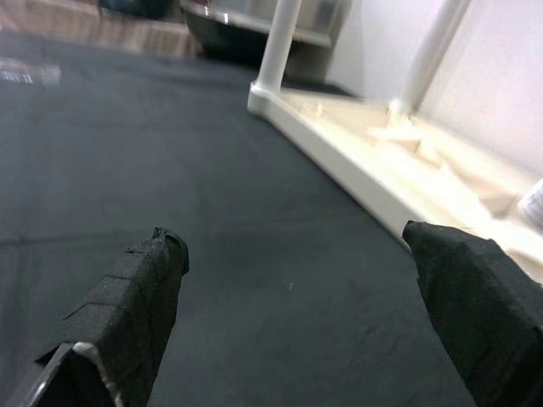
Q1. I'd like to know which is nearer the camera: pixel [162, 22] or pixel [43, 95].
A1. Pixel [43, 95] sits closer.

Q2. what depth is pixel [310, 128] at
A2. That's 0.476 m.

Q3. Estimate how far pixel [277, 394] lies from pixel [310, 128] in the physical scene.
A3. roughly 0.360 m

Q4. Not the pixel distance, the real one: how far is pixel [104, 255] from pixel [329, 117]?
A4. I get 0.408 m.

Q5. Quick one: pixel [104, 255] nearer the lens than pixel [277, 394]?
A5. no

